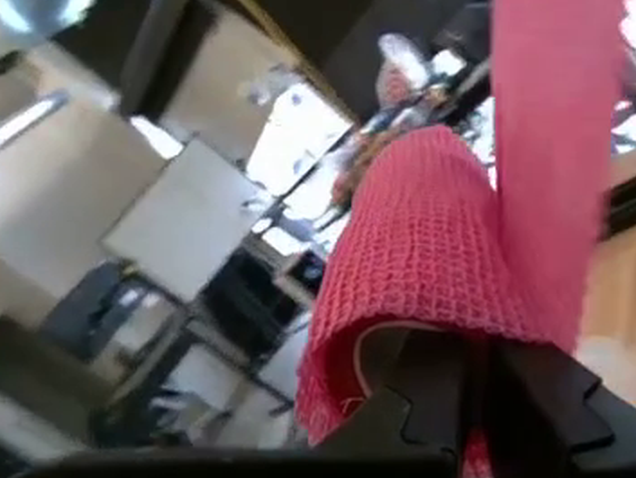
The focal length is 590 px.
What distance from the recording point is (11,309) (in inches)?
185.22

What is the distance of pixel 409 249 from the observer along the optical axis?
10.1cm

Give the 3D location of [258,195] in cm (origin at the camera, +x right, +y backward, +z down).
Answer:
(-46.1, -489.7, -35.3)

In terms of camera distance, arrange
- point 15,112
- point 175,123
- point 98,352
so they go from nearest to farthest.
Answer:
point 98,352 → point 15,112 → point 175,123

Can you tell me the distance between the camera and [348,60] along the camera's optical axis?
148.00 inches

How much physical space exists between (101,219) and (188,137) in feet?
3.050

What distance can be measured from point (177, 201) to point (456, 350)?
475.4cm

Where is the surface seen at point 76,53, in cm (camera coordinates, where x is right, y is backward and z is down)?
(-185.7, -491.0, -145.6)

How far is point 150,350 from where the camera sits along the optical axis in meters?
3.362

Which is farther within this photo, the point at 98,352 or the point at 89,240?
the point at 89,240

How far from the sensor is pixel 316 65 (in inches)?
153.67

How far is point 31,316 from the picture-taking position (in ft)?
15.237

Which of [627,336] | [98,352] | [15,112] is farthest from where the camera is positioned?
[15,112]

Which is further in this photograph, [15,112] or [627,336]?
[15,112]

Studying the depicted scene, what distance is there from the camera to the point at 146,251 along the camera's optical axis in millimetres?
4546

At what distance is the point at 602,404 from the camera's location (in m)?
0.064

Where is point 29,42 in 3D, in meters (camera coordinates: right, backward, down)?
(-1.882, -4.205, -1.305)

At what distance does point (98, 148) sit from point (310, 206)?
5.499ft

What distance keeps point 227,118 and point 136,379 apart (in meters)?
2.197

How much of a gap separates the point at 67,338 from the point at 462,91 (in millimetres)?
2312

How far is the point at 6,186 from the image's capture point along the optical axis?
4512mm

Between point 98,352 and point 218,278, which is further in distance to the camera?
point 218,278

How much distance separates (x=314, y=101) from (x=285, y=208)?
1.019 meters
